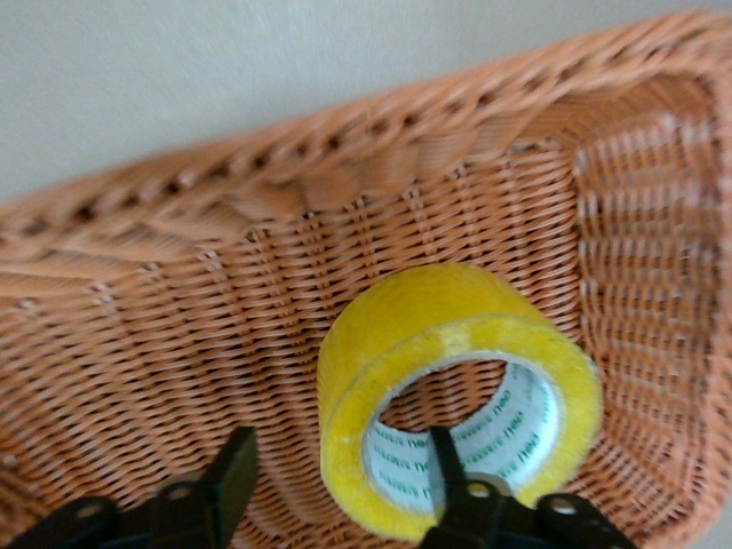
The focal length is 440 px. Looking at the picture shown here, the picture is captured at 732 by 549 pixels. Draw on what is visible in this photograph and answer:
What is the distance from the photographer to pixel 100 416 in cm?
19.1

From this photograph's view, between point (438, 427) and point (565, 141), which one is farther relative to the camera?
point (565, 141)

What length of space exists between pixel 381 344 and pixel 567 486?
0.519 ft

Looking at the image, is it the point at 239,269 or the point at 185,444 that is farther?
the point at 185,444

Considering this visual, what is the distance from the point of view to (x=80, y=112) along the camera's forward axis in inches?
5.79

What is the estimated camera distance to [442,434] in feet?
0.483

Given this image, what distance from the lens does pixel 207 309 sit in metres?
0.182

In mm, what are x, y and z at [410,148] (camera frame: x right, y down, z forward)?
(13, -42, 140)

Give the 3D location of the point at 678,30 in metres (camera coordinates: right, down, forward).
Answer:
(0.085, -0.069, 0.122)

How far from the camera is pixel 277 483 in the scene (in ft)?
0.734

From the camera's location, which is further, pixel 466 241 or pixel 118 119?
pixel 466 241

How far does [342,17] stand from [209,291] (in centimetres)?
11.3

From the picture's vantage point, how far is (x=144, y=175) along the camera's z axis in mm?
113

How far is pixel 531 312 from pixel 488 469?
8.2 cm

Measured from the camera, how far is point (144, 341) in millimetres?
182

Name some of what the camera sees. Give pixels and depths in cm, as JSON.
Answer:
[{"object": "tape", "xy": [422, 309], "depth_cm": 15.6}]

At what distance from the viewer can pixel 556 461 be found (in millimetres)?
179

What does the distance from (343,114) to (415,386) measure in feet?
0.468
